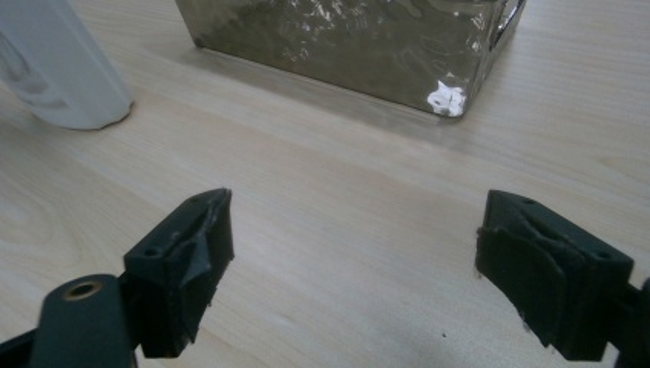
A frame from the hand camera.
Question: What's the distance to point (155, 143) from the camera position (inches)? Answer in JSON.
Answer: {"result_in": 9.2}

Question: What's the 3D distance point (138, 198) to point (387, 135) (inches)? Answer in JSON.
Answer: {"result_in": 6.4}

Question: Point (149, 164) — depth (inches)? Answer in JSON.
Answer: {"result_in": 8.7}

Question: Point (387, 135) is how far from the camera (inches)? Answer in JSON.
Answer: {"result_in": 8.7}

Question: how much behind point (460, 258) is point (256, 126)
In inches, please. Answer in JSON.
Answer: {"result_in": 2.9}

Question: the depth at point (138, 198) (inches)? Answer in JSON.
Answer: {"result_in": 8.0}

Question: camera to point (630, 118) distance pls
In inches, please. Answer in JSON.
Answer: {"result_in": 8.4}

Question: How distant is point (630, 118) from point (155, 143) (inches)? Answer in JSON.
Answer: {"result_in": 12.5}

